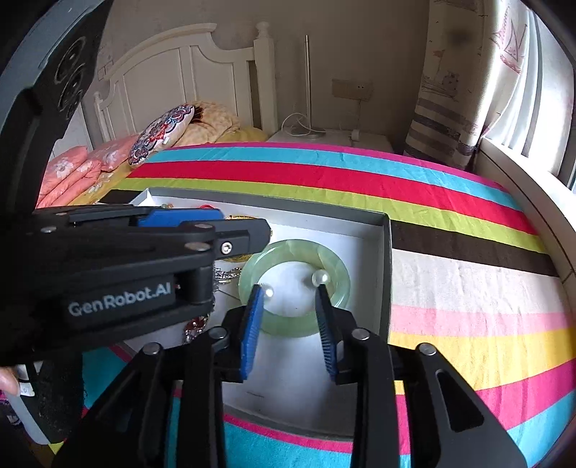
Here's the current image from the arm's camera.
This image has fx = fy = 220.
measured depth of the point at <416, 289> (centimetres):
15.6
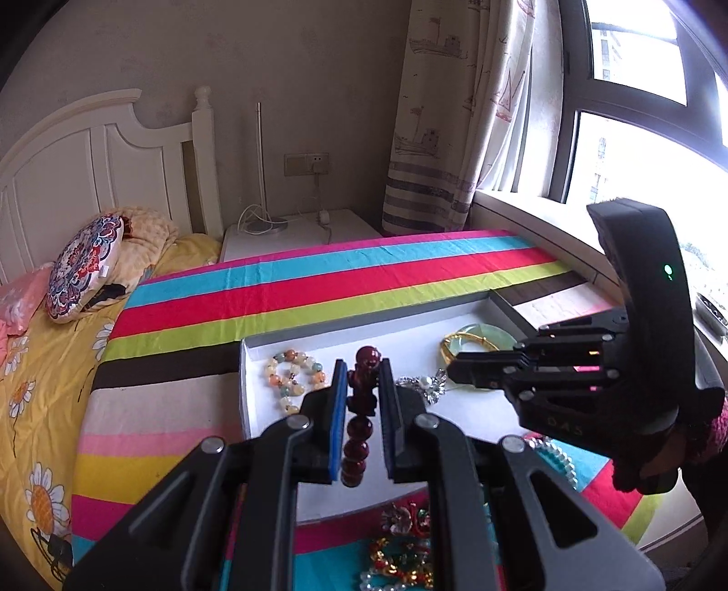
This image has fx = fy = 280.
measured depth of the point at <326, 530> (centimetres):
13.4
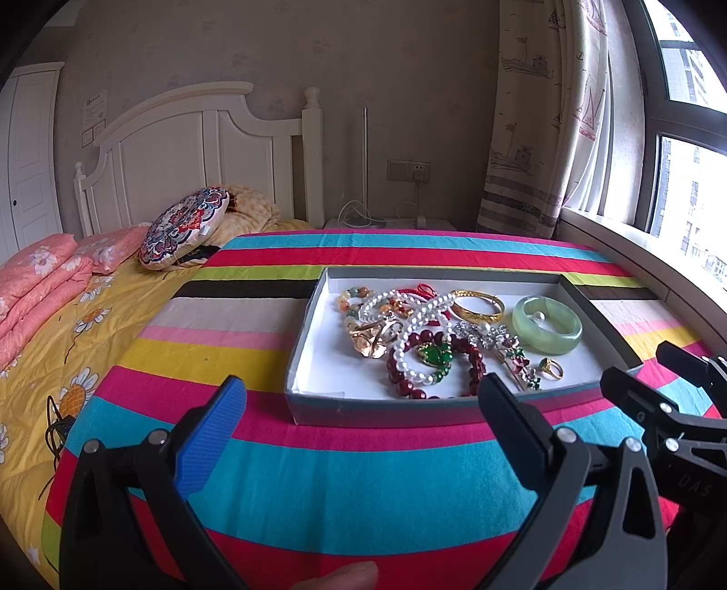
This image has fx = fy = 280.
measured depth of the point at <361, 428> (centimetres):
16.0
